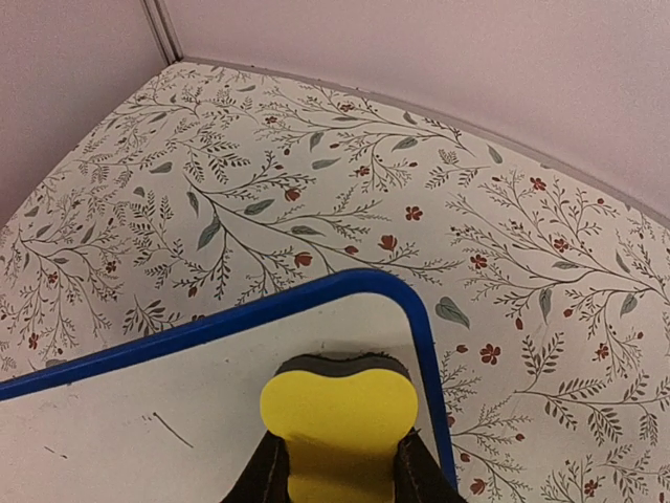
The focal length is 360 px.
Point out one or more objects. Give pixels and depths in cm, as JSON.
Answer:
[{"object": "whiteboard", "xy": [157, 419], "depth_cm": 9.2}, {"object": "yellow eraser", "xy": [338, 419], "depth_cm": 7.8}]

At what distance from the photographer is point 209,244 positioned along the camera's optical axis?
319 millimetres

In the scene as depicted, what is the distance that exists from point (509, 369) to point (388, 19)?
14.62 inches

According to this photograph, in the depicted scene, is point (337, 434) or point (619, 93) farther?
point (619, 93)

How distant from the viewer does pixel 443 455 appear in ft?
0.36

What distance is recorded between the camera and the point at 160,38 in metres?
0.53

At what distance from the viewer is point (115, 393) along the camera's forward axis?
0.09m

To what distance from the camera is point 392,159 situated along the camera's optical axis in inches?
14.07

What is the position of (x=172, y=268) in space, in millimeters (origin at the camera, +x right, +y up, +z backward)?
(-153, -18, -308)

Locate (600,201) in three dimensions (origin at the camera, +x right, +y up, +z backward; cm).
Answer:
(28.8, 5.2, -31.4)

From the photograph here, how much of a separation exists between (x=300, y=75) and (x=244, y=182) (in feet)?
0.71

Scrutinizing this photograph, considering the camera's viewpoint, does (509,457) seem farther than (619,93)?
No

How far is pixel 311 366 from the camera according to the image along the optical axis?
8.6cm

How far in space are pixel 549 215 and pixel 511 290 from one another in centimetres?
10.0

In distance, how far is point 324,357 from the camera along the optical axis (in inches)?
3.69

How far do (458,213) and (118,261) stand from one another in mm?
337

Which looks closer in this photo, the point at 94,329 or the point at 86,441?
the point at 86,441

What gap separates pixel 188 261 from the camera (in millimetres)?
310
